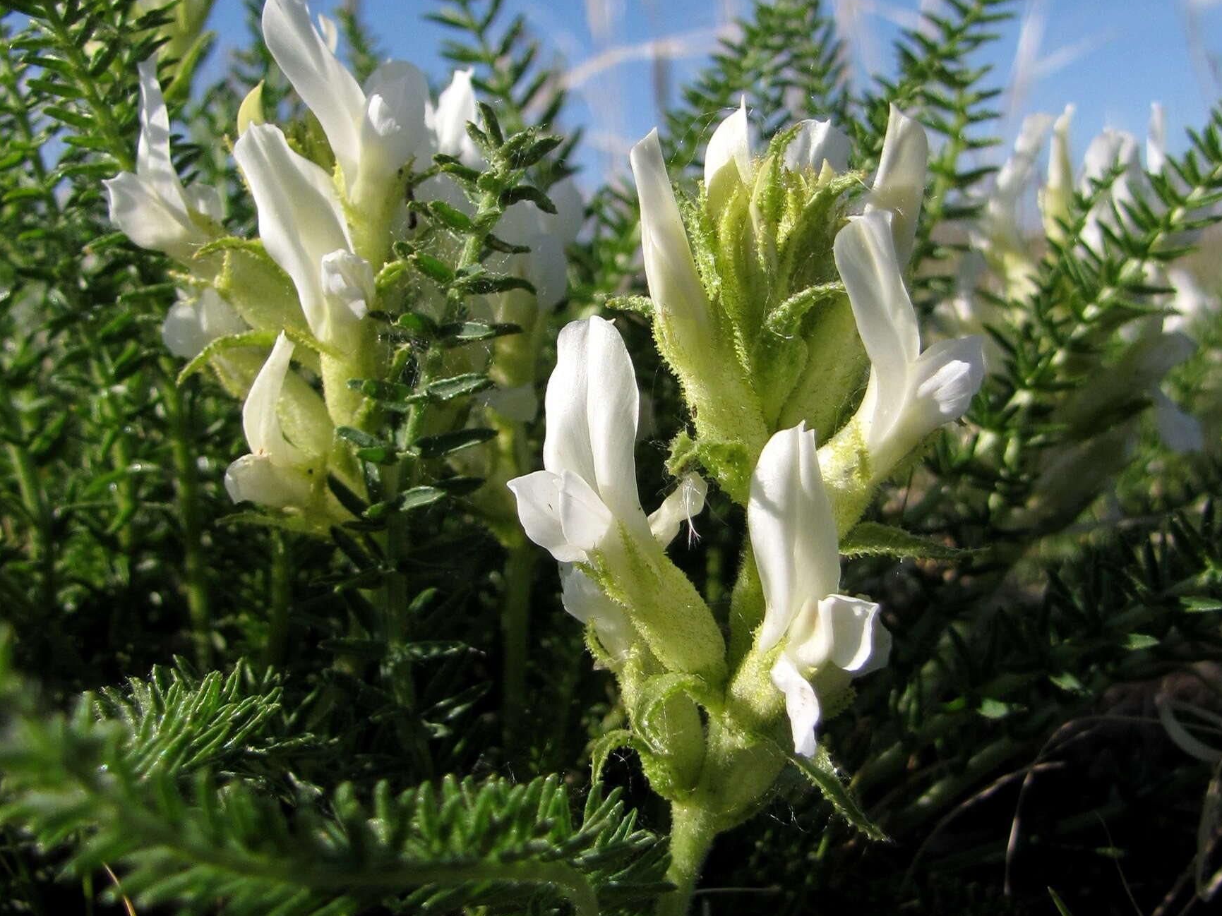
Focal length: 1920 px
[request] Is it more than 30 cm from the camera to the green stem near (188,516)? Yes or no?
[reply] No
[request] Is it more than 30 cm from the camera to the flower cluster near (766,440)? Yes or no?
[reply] No
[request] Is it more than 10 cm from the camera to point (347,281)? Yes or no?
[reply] Yes
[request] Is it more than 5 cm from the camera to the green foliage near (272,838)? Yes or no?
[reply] Yes
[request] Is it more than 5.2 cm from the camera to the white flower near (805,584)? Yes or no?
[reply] Yes
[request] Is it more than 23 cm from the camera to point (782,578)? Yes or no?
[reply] No
